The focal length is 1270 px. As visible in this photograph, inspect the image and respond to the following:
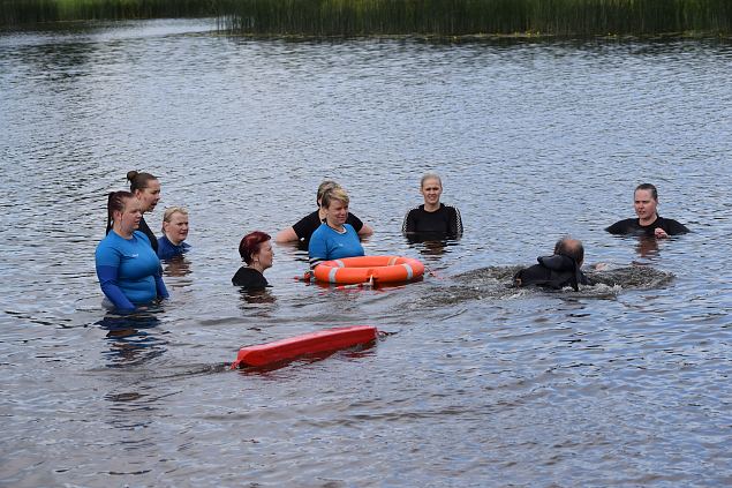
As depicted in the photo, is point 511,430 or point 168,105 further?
point 168,105

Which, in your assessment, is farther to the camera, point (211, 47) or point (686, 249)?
point (211, 47)

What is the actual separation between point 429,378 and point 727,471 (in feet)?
9.72

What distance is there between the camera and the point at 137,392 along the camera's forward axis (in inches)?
424

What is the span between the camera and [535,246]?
16.9m

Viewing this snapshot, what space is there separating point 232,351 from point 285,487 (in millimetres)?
3429

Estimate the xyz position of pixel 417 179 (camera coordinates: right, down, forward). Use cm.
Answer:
(93, -116, 2280)

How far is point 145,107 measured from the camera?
114 feet

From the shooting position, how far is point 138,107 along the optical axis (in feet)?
115

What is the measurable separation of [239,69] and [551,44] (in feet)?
34.0

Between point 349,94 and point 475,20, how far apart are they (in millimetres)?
11642

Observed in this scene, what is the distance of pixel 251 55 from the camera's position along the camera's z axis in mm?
45156

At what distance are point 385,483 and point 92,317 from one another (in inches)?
220

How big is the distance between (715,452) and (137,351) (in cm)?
548

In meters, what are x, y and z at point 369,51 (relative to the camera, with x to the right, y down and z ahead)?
(0.12, -6.66, 44.03)

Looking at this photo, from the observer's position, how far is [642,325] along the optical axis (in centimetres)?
1251

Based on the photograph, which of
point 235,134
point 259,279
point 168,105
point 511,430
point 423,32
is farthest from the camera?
point 423,32

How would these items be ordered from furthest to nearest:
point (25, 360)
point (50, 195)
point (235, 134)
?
point (235, 134) > point (50, 195) > point (25, 360)

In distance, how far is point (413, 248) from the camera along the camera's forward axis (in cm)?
1703

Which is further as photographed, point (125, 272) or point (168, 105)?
point (168, 105)

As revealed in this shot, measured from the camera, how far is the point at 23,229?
19.0m

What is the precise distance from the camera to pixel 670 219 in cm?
1703

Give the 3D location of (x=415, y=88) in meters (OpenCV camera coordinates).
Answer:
(1.39, -4.37, 35.78)
